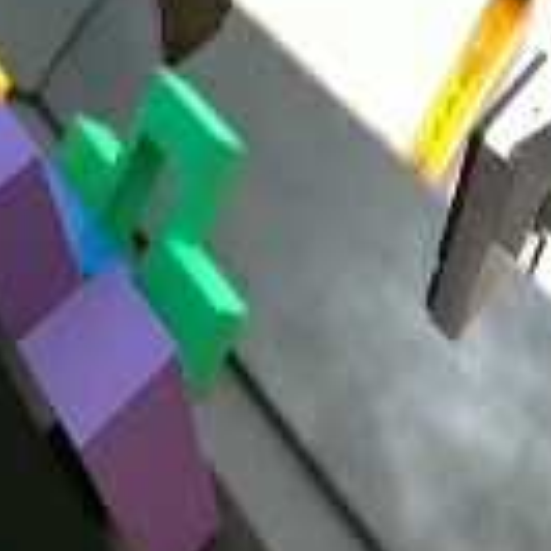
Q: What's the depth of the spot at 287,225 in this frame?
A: 0.481m
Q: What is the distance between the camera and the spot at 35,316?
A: 0.222m
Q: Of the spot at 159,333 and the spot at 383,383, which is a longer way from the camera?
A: the spot at 383,383
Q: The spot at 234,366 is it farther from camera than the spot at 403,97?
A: no
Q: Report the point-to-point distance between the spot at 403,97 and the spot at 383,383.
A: 0.261m
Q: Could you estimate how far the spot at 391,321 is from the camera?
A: 0.443m
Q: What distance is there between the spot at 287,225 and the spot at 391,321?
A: 0.094m
